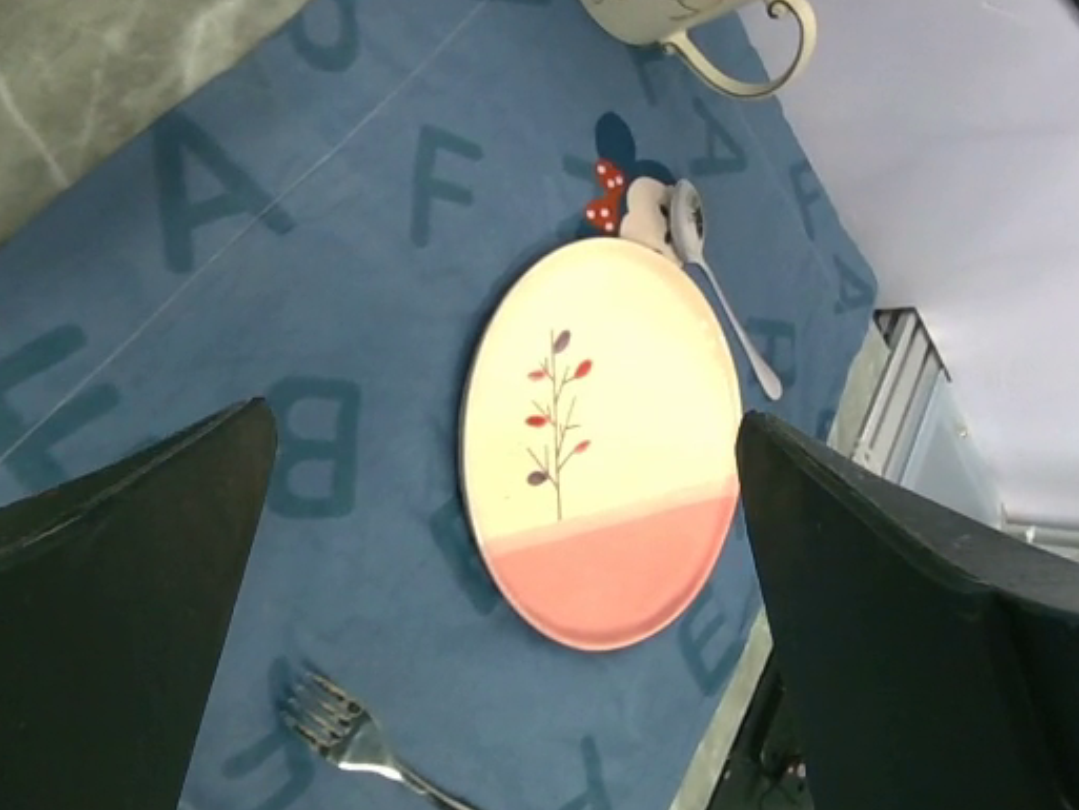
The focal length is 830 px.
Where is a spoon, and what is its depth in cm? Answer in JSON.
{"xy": [688, 207], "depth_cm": 48.2}
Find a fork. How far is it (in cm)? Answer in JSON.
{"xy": [318, 710], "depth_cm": 31.6}
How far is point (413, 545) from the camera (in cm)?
35.1
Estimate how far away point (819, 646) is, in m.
0.10
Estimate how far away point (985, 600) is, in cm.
6.7
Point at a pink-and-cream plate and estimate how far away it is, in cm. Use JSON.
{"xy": [604, 400], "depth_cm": 43.0}
